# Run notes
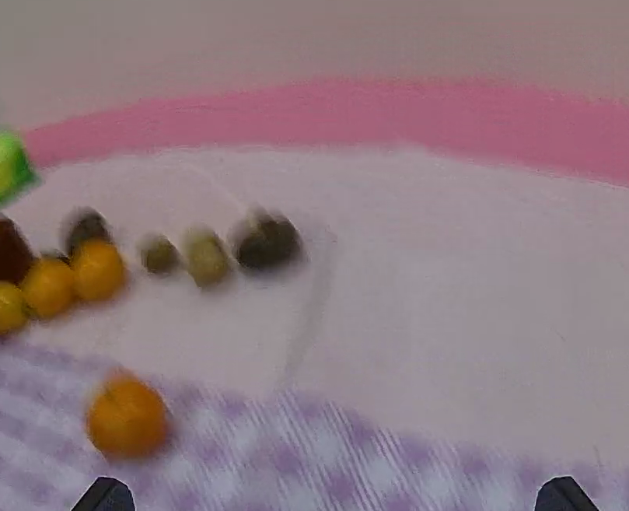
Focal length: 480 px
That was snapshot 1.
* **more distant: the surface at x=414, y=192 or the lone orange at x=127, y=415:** surface at x=414, y=192
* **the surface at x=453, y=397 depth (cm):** 20.7
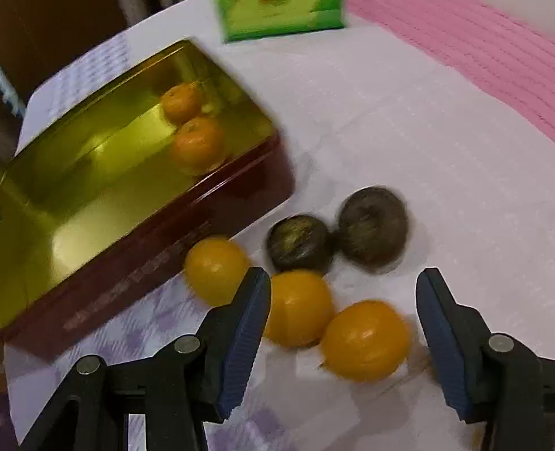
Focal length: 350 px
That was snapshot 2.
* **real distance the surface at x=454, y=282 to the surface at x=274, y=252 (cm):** 9.4
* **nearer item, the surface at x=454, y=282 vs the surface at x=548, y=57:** surface at x=454, y=282
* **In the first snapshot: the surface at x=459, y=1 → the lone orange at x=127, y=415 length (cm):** 45.5
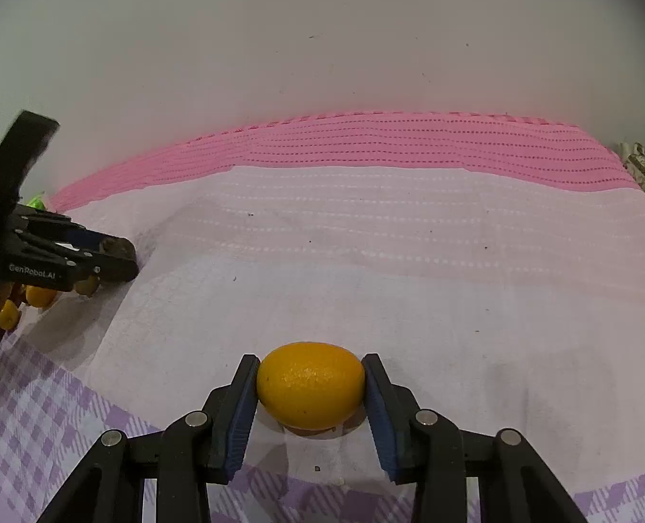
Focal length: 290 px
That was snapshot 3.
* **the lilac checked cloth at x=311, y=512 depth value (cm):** 8.1
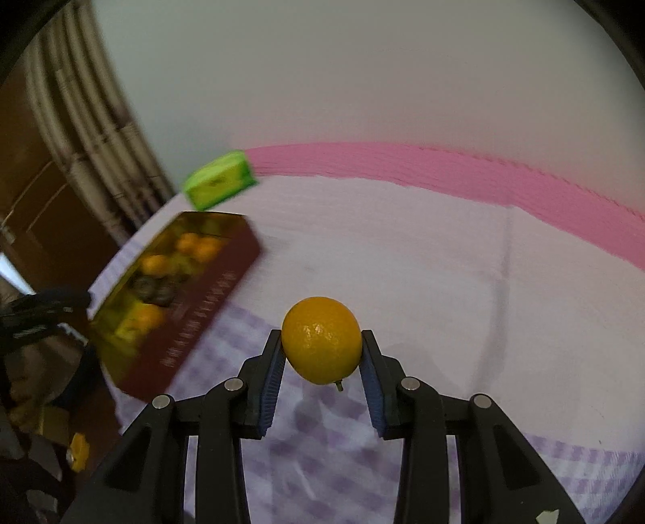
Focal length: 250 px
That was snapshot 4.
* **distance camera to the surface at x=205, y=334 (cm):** 23.2
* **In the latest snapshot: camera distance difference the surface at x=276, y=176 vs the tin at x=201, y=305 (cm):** 20.7
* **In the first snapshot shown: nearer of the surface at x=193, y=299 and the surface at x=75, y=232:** surface at x=193, y=299
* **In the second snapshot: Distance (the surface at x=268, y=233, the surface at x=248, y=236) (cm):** 2.5
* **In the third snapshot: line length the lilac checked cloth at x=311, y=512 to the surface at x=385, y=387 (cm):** 5.9
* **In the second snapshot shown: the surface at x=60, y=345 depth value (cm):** 18.9
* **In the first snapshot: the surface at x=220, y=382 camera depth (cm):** 23.5
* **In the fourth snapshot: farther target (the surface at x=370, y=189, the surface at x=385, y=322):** surface at x=370, y=189
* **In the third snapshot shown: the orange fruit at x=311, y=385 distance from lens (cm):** 9.4
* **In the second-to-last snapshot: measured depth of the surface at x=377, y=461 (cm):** 9.4
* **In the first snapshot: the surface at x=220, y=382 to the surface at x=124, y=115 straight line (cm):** 50.2
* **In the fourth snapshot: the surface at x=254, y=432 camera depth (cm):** 6.3
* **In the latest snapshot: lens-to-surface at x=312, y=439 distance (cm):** 14.5
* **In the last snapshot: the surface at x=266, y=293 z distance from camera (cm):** 24.9
